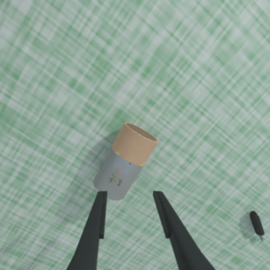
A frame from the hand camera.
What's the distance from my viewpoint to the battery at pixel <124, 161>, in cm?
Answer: roughly 13.8 centimeters
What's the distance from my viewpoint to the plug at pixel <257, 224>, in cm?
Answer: roughly 20.8 centimeters
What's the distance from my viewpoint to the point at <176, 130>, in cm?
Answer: roughly 17.1 centimeters
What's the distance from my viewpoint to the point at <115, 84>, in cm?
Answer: roughly 15.1 centimeters
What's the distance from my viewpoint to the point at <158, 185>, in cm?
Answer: roughly 18.7 centimeters
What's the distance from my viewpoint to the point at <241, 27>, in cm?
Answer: roughly 15.2 centimeters
